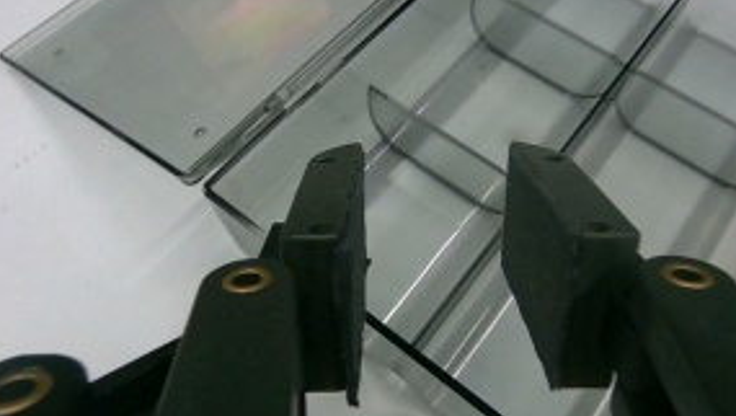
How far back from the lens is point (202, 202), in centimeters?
about 19.0cm
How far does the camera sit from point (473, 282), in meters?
about 0.170m
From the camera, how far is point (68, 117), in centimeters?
about 20.8cm
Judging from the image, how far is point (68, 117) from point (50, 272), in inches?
about 2.4in
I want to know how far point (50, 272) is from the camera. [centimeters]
about 18.0cm
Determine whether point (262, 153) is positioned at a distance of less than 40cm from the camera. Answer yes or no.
yes
